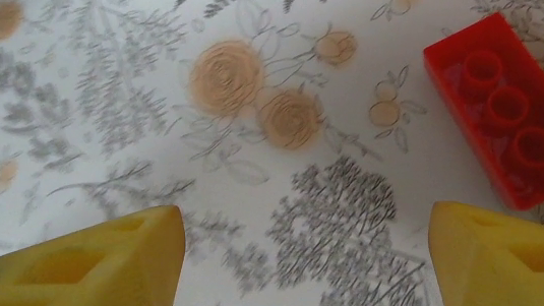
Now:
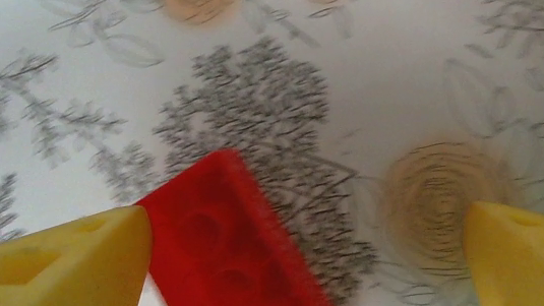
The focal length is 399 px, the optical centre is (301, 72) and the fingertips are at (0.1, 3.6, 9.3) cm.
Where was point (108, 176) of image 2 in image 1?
[235, 270]
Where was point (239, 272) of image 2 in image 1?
out of view
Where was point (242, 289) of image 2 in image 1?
out of view
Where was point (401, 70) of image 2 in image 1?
[450, 175]
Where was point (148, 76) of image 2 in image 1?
[260, 191]
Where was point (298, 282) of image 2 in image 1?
out of view
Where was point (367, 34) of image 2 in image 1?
[420, 148]
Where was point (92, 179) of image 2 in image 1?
[223, 273]
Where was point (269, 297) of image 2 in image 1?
out of view
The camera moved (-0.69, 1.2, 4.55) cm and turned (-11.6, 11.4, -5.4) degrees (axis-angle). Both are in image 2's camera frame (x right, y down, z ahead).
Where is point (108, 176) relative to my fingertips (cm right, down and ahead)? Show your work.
Same point in image 1: (235, 270)
Lens distortion: small
Corrected for the turn = (235, 270) rotated by (11.6, -11.4, 5.4) degrees = (143, 175)
Parallax in x = 143 - 108 = 35 px
Pixels from centre = 143 - 301 = -158 px
Depth = (focal length · move right - pixels from centre · move ahead) / parallax = (399 · (-0.69) - (-158) · 4.55) / 35 = (-275.31 - (-718.9)) / 35 = 443.59 / 35 = 12.7 cm
Right of the camera = (x - centre x) · depth / focal length = (108 - 301) · 12.7 / 399 = -6.1 cm
Down from the camera = (y - centre y) · depth / focal length = (176 - 72) · 12.7 / 399 = 3.3 cm
Offset = (right, down, depth) - fingertips = (-6.1, 3.3, 12.7) - (0.1, 3.6, 9.3) = (-6.2, -0.3, 3.4) cm
If I closed now, would that point be between the fingertips? no
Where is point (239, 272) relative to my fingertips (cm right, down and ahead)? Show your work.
Same point in image 1: out of view, so can't triangulate
Estimated depth ≈ 9.5 cm
Right of the camera = (x - centre x) · depth / focal length = (239 - 301) · 9.5 / 399 = -1.5 cm
Down from the camera = (y - centre y) · depth / focal length = (272 - 72) · 9.5 / 399 = 4.8 cm
Offset = (right, down, depth) - fingertips = (-1.5, 4.8, 9.5) - (0.1, 3.6, 9.3) = (-1.6, 1.2, 0.2) cm
If I closed now, would that point be between the fingertips? maybe
